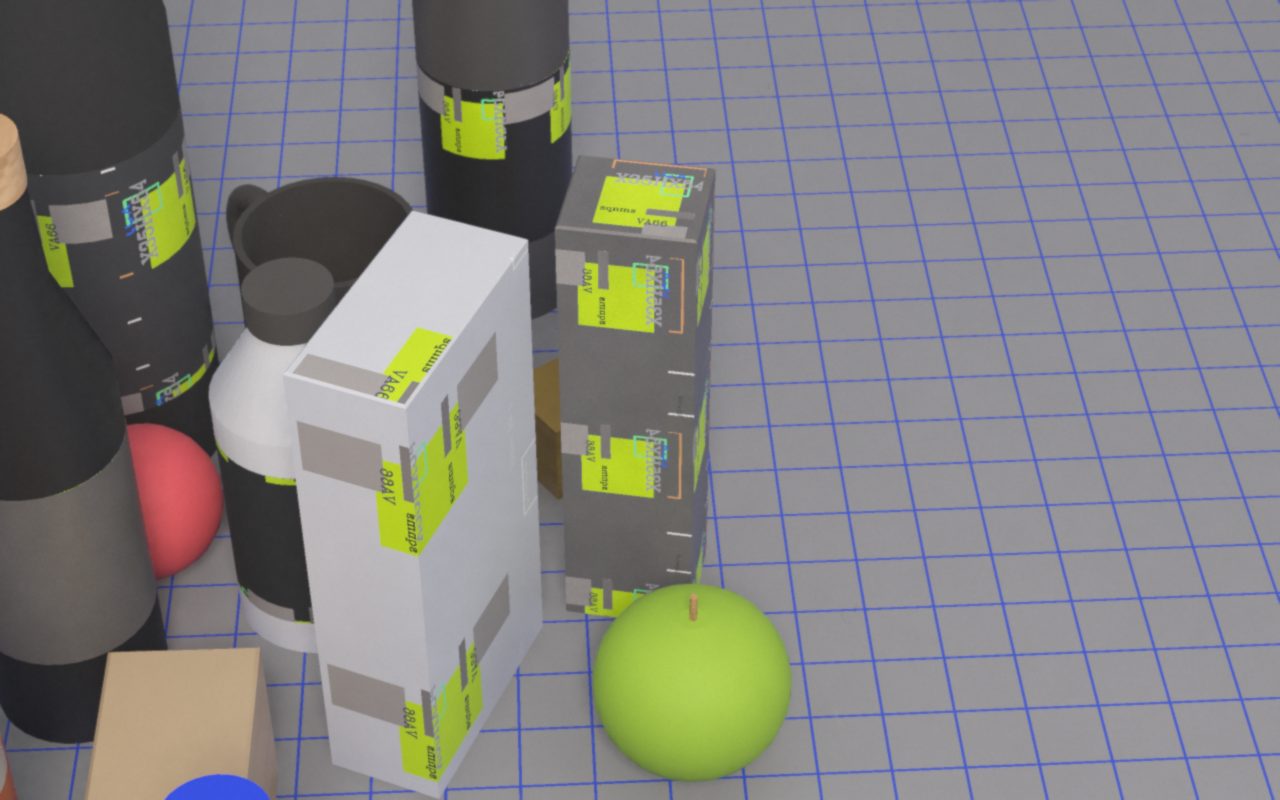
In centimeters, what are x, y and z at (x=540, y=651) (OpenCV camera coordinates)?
(-3.5, 8.9, 87.0)

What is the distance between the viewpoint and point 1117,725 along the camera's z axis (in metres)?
0.844

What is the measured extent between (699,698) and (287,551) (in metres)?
0.155

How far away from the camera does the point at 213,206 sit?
1068 mm

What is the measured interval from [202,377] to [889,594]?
0.269 meters

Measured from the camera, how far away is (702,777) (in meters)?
0.804

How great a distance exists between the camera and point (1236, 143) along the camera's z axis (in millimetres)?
1102

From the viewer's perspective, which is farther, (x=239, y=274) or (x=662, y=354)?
(x=239, y=274)

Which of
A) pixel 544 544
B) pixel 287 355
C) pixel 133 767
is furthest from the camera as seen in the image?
pixel 544 544

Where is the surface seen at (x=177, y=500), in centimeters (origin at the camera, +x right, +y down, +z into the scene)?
(-16.3, 3.5, 86.4)

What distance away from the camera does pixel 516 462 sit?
2.646 ft

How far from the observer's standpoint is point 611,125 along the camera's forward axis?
3.653ft

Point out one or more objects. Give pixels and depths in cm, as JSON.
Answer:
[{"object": "box", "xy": [420, 497], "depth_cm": 73.2}]

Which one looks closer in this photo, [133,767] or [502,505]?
[133,767]

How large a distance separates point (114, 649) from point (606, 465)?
0.577 ft

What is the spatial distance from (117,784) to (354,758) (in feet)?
0.331

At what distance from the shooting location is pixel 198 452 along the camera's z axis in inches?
34.66

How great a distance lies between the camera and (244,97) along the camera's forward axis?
113.0 cm
